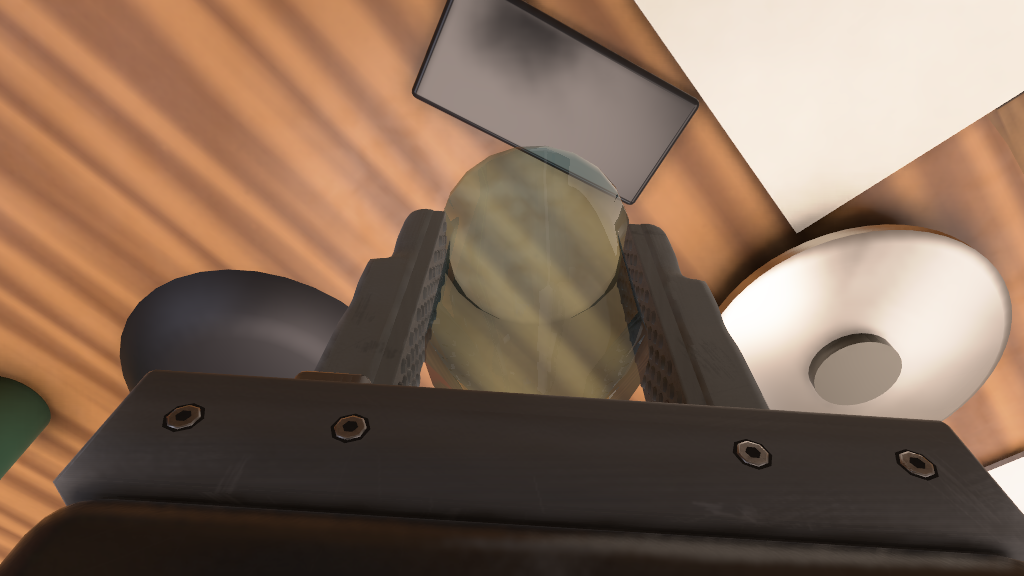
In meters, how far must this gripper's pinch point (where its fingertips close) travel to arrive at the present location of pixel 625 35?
0.189

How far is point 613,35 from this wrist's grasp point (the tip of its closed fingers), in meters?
0.187

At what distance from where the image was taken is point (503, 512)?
6.2 centimetres

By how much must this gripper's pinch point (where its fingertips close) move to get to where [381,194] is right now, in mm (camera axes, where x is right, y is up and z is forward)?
(-87, 46, 187)

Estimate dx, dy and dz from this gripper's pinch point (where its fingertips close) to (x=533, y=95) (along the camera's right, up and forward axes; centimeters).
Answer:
(0.5, 9.3, 14.5)

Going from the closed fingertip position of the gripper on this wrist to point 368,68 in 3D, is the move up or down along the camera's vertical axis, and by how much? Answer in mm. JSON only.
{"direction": "up", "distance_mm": 109}

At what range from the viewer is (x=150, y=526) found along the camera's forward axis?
57 mm

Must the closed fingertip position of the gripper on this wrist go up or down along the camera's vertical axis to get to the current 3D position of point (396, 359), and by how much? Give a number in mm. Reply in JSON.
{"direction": "down", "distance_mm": 25}

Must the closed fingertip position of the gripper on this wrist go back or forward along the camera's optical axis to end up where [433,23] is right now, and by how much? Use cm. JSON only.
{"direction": "forward", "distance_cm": 13.5}

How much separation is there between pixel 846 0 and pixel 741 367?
0.264m

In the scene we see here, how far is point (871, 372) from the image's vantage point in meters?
0.357

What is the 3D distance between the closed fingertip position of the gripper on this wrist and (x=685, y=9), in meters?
0.194

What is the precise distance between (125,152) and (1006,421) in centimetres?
64.2

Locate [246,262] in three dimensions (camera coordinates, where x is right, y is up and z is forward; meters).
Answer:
(-0.177, 0.017, 0.380)

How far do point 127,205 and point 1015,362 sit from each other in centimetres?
61.1

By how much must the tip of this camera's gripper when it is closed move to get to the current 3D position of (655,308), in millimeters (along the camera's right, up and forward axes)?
(25, -16, -41)

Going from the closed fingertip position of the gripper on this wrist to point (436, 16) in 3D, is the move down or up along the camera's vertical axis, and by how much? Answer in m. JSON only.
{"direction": "up", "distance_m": 0.130}

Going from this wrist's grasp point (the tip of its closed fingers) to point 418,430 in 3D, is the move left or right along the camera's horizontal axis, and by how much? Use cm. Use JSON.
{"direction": "left", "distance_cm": 1.8}

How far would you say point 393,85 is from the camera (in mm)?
316

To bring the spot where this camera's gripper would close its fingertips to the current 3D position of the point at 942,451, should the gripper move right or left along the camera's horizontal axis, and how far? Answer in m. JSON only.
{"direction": "right", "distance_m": 0.049}
